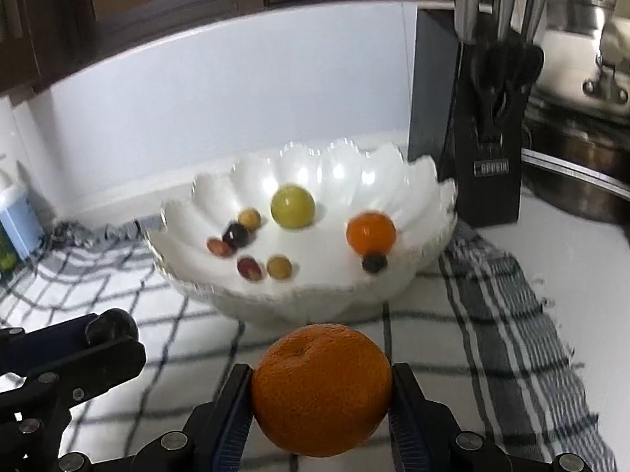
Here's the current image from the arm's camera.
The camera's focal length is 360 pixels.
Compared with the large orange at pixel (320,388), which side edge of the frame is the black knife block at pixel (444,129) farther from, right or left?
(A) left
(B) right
A

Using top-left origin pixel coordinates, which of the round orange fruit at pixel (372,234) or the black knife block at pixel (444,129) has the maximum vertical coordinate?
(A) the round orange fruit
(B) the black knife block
A

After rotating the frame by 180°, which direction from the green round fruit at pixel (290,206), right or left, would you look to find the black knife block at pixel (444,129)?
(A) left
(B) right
A

